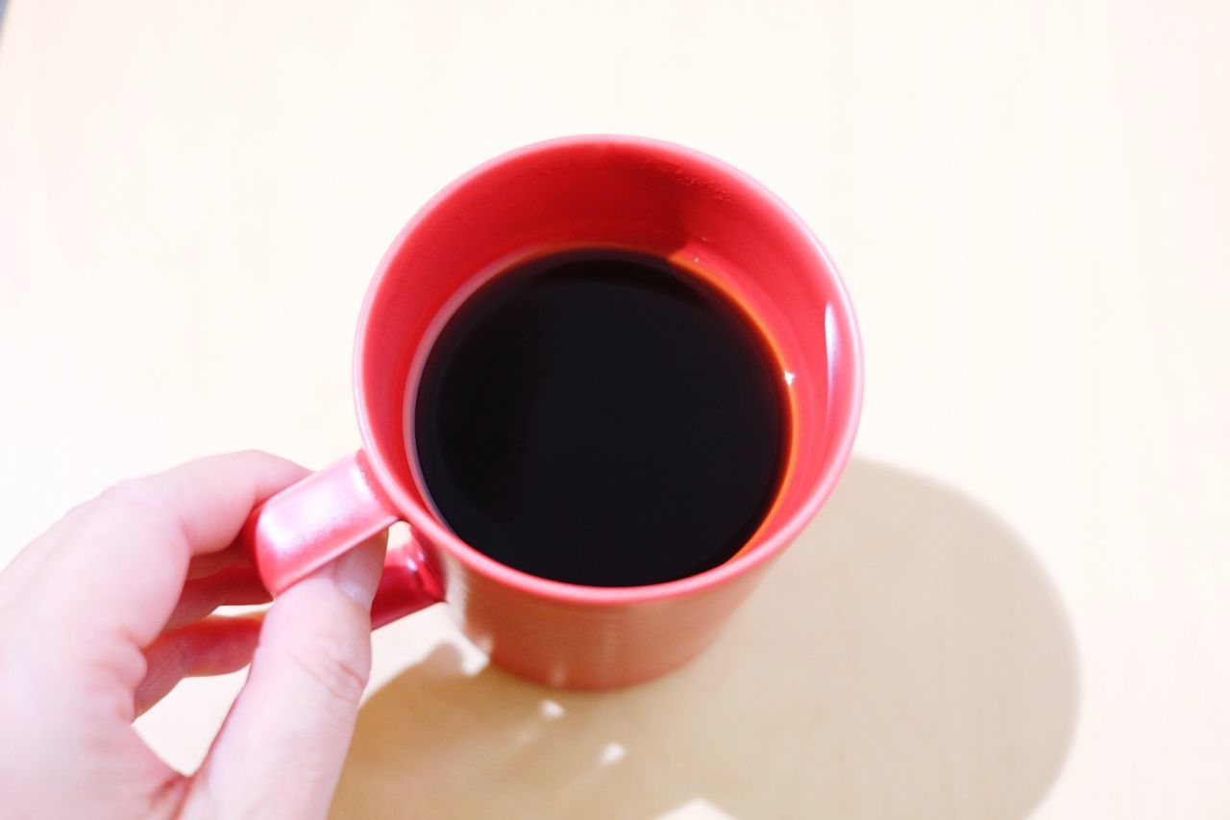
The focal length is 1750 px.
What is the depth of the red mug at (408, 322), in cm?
34.1
